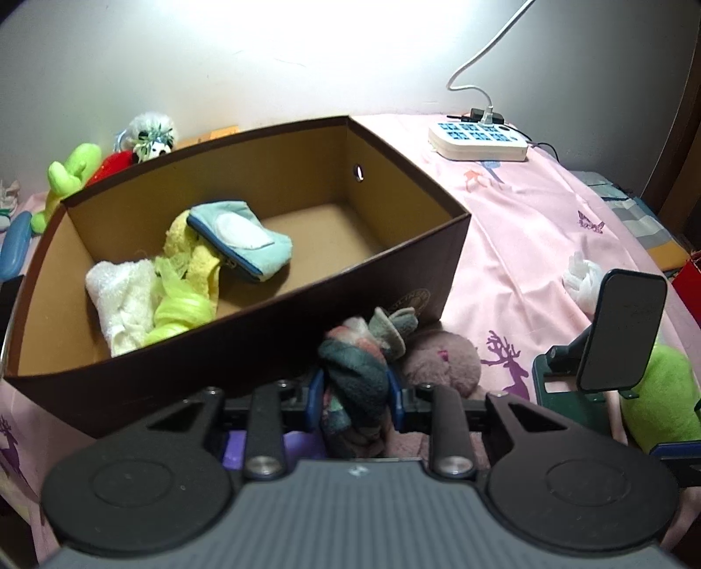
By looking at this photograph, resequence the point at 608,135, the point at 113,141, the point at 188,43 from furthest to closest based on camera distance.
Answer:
the point at 608,135
the point at 113,141
the point at 188,43

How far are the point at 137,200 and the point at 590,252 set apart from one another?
52.1 cm

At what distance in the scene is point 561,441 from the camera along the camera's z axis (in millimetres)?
60

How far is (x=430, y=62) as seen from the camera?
521mm

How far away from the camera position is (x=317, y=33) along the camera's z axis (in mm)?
435

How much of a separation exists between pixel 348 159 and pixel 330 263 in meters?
0.123

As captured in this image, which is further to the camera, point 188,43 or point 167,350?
point 188,43

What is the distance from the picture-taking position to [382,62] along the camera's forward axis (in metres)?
0.505

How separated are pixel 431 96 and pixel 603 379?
61.9cm

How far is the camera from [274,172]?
32.2 cm

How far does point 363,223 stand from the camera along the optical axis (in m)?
0.358

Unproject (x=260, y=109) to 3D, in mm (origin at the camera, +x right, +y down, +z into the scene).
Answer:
(-186, -335, 516)

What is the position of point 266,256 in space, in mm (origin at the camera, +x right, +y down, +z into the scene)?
(-82, -29, 272)

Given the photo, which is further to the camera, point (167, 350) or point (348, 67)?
point (348, 67)

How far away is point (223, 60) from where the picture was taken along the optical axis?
423 millimetres

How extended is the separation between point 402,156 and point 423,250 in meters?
0.104

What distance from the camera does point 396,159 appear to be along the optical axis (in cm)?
25.3
